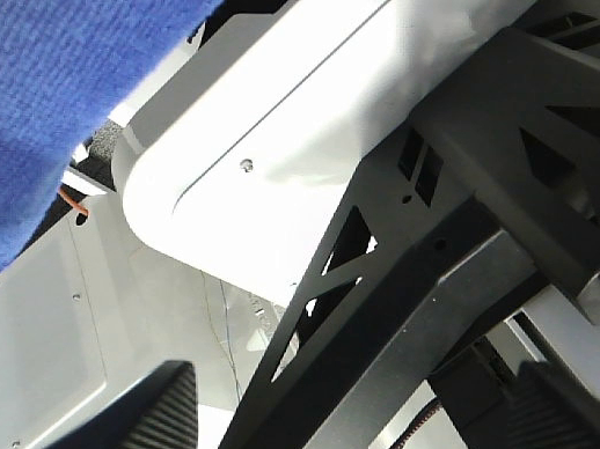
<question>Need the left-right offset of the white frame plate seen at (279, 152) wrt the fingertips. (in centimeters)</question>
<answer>left by 5.0</answer>
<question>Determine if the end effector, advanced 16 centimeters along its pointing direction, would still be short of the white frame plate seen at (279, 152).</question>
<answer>Yes.</answer>
